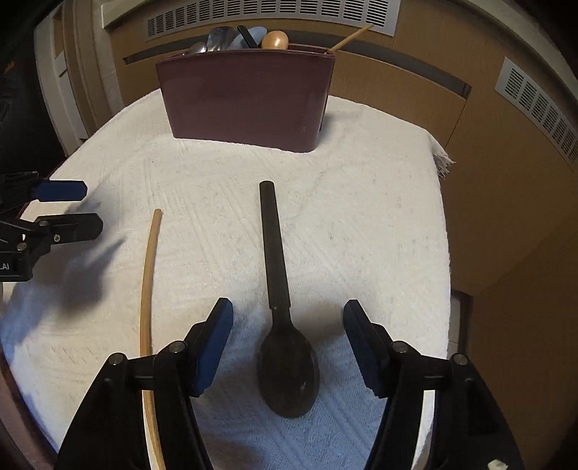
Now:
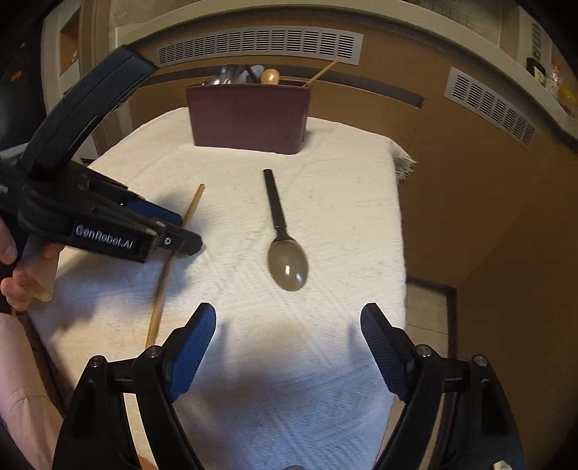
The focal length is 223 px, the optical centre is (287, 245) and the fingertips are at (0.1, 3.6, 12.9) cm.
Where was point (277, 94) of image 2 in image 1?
[285, 62]
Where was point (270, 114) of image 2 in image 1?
[274, 92]
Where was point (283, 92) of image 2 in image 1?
[293, 60]
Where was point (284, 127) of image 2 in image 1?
[295, 110]
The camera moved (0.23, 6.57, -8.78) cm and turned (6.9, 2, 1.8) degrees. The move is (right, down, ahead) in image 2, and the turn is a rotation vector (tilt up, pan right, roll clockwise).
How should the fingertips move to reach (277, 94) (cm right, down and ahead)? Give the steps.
In image 1: (285, 62)
Lens distortion: too large to triangulate
Depth ≈ 23.9 cm
Right of the camera ≈ -1.3 cm
Down from the camera ≈ -19.5 cm
From the fingertips = (right, down, depth) − fingertips = (-1.3, -19.5, 23.9) − (0.1, 3.6, 12.9) = (-1.4, -23.1, 11.0) cm
Between the fingers? no
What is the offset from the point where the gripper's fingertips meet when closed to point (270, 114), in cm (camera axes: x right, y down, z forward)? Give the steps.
In image 1: (274, 92)
Lens distortion: too large to triangulate
Depth ≈ 26.3 cm
Right of the camera ≈ -2.3 cm
Down from the camera ≈ -17.8 cm
From the fingertips = (right, down, depth) − fingertips = (-2.3, -17.8, 26.3) − (0.1, 3.6, 12.9) = (-2.4, -21.4, 13.4) cm
Between the fingers? no
